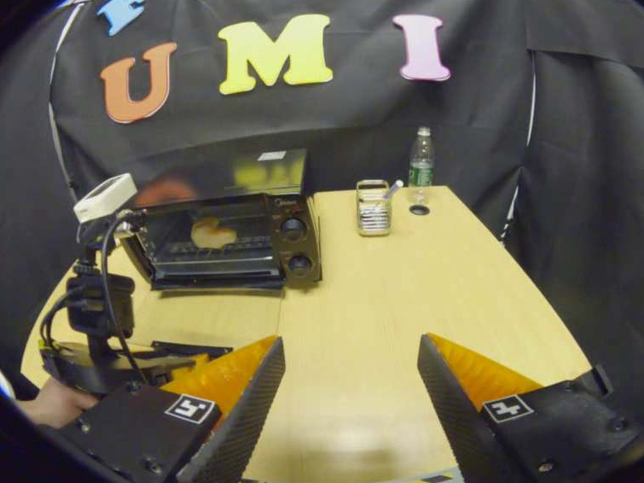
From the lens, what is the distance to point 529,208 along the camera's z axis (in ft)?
2.722

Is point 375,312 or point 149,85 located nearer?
point 375,312

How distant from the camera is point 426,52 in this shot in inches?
23.89

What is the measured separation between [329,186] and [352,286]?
0.511m

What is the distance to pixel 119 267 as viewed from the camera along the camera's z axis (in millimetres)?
547

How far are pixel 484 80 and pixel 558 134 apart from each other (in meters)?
0.335

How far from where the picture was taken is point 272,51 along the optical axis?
0.629 meters

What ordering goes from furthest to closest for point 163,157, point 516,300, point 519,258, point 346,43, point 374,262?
point 519,258 → point 163,157 → point 346,43 → point 374,262 → point 516,300

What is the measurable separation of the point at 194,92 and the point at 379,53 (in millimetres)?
594

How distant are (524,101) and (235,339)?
3.876 ft

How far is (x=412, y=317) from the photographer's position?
387 millimetres

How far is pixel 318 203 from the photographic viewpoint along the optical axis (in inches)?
29.41

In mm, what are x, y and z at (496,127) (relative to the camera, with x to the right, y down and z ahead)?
(608, -463, 744)

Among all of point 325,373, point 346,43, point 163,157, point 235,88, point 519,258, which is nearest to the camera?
point 325,373

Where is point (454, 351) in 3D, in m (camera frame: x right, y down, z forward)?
(0.064, 0.062, 0.113)

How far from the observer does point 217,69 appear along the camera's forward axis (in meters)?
0.646

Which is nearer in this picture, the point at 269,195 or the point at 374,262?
the point at 269,195

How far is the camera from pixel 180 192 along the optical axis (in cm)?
41.2

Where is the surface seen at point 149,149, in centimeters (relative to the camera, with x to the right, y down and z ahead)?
(-62.1, -35.8, 77.1)

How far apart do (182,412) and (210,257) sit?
1.440 feet

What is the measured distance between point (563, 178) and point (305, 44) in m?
0.973

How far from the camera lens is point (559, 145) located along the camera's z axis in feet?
1.955

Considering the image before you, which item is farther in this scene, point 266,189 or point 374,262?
point 374,262
